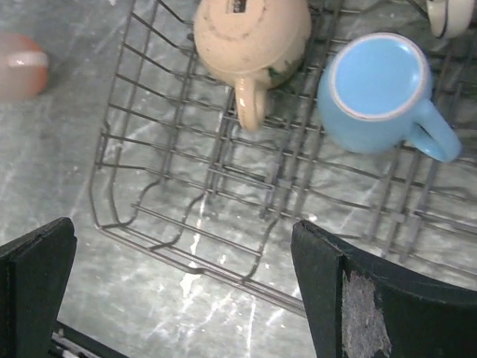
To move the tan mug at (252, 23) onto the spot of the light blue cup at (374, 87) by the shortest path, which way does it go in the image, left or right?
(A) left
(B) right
(B)
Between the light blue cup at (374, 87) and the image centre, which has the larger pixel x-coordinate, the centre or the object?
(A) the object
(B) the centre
(A)
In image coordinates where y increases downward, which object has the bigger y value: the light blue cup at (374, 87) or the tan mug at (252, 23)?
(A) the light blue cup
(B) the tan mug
(A)
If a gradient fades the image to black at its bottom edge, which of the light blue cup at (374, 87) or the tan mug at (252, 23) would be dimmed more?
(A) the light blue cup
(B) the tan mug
(A)
